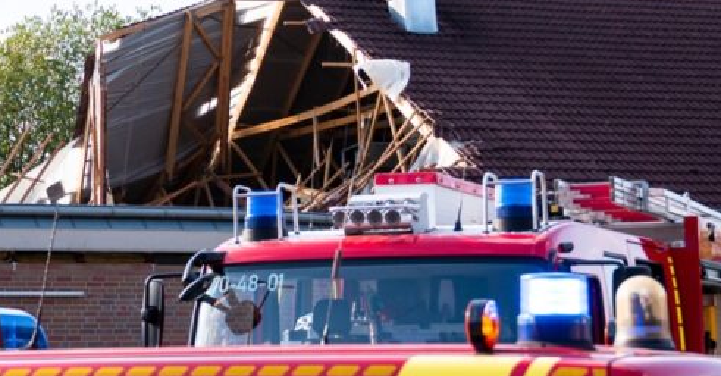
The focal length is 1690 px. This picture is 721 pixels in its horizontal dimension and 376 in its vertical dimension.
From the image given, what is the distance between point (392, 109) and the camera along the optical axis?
21.7 meters

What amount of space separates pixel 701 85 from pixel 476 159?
5.45 m

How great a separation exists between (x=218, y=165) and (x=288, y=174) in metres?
1.05

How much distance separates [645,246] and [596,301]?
4.80 metres

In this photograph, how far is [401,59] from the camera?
72.4ft

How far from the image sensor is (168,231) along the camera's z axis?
1708 centimetres

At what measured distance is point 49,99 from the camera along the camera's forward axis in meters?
53.5

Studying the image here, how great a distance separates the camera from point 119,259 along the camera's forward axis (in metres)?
17.0

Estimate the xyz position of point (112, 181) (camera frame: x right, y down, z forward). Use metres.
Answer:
(-3.46, -0.09, 23.52)

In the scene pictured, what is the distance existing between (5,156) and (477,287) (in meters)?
46.5

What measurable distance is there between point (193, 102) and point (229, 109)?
57 centimetres

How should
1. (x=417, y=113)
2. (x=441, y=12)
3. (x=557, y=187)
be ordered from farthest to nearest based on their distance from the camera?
(x=441, y=12) → (x=417, y=113) → (x=557, y=187)

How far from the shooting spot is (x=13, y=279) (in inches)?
658

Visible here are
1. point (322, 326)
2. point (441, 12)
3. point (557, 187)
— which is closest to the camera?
point (322, 326)

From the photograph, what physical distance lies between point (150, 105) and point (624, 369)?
1932 centimetres

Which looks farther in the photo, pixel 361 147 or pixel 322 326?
pixel 361 147

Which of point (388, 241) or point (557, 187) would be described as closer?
point (388, 241)

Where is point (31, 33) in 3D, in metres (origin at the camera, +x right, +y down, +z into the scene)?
(-10.61, -4.99, 54.59)

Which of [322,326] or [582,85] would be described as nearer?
[322,326]

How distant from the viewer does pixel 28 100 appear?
175ft

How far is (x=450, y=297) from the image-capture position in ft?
25.4

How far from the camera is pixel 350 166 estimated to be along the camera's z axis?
22068mm

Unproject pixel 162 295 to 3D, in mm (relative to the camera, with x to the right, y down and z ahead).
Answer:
(-1018, 554, 8651)
